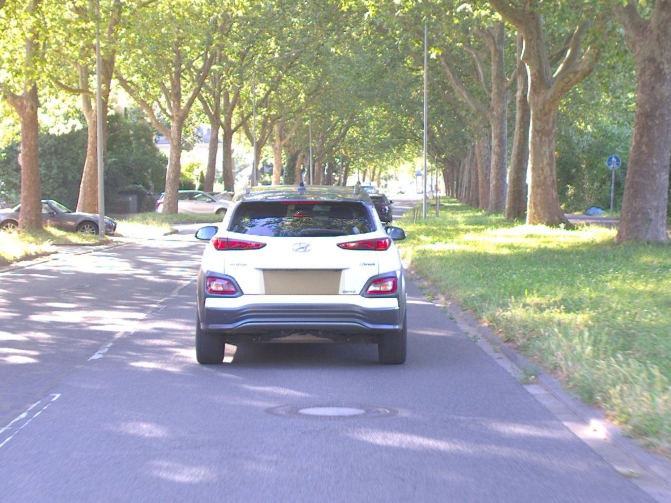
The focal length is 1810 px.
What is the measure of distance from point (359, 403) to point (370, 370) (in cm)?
230

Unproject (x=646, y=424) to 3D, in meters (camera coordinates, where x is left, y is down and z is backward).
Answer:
(-1.90, 1.05, -11.13)

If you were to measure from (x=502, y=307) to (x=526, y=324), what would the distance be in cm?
203

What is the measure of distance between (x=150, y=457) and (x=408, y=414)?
8.51ft

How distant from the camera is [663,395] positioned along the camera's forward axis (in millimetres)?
12113

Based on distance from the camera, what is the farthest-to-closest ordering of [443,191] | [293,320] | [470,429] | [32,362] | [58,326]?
[443,191] > [58,326] > [32,362] > [293,320] > [470,429]

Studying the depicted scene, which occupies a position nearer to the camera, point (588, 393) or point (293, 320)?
point (588, 393)

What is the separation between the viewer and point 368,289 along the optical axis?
1464 centimetres

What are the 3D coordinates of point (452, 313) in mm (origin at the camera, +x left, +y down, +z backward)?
(-1419, 748, -22012)

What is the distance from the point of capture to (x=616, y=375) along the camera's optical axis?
13.6 m

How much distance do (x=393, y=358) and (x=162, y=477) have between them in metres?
5.59

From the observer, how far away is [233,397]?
13362mm

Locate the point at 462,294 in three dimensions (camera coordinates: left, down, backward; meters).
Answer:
(-1.71, 0.58, -24.50)

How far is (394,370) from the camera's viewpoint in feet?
49.6

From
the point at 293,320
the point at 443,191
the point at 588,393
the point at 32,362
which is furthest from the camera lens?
the point at 443,191

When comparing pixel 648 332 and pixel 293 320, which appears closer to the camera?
pixel 293 320

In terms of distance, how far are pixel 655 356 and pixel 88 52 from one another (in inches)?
1788

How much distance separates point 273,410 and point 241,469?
2542 millimetres

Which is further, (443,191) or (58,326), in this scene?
(443,191)

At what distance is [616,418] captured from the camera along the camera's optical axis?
1200 centimetres

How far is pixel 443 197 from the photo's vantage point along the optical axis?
7291 cm

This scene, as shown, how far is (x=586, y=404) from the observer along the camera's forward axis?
12.8 metres

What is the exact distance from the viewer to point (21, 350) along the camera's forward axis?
17142mm
